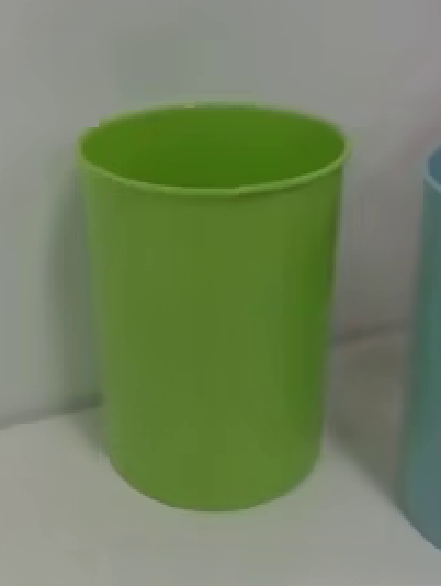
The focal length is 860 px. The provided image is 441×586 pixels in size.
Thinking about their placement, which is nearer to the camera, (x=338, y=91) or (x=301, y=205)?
(x=301, y=205)

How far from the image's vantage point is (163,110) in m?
0.57

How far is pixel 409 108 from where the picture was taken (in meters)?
0.66

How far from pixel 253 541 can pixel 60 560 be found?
0.12 m

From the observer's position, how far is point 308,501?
1.872 ft

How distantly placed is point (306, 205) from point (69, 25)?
0.635 ft

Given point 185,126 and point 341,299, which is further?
point 341,299

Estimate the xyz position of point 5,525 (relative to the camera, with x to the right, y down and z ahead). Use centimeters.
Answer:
(-13.7, 14.8, 55.0)

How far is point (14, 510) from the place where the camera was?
563mm

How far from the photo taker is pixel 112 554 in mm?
530

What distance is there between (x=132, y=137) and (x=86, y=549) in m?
0.26

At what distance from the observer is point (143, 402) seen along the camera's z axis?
53.5cm

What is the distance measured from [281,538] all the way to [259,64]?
316 mm

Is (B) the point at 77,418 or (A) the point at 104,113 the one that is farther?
(B) the point at 77,418

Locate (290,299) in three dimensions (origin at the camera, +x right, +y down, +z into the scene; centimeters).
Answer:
(4.0, 0.4, 50.1)

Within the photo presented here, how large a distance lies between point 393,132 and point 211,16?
180 millimetres

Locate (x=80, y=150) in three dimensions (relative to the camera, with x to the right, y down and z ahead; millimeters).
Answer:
(-83, -84, 506)

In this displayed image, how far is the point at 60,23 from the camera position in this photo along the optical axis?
0.53 meters

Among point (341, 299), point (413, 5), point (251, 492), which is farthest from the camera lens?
point (341, 299)

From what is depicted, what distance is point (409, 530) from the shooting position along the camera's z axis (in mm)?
547

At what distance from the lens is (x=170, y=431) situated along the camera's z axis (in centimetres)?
53.6

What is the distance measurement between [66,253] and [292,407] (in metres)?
0.19

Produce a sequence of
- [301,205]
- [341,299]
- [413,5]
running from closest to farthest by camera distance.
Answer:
[301,205] < [413,5] < [341,299]
